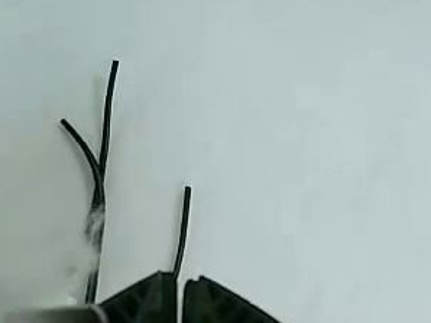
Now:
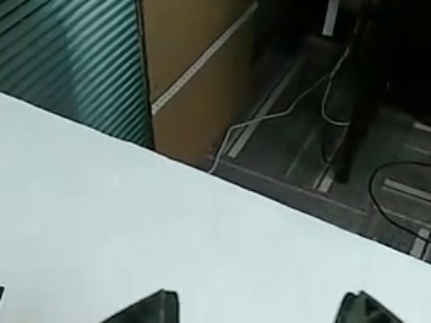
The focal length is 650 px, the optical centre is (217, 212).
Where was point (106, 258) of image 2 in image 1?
[229, 21]
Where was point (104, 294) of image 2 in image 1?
[231, 66]
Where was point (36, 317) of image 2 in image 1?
[156, 96]
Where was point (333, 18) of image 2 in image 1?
out of view
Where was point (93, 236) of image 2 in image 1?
out of view
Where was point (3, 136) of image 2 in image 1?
out of view
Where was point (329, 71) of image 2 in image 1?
out of view
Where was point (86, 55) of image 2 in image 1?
out of view
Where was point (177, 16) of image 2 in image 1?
out of view
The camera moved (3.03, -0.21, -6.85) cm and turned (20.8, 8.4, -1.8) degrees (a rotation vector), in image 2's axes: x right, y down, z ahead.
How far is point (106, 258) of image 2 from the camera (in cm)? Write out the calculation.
Same point in image 1: (229, 21)
Lens distortion: small
With the camera's turn undone = (229, 21) rotated by (-20.8, -8.4, 1.8) degrees = (136, 261)
Disparity in x = 136 − 106 = 30 px
Pixels from centre = 136 − 217 = -81 px
Depth = (focal length × move right − pixels from centre × move ahead) / disparity = (650 × 3.03 − (-81) × (-6.85)) / 30 = (1969.5 − 554.85) / 30 = 1414.65 / 30 = 47.2 cm
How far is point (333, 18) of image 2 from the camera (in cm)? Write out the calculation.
Same point in image 1: out of view, so can't triangulate
Depth ≈ 185.0 cm
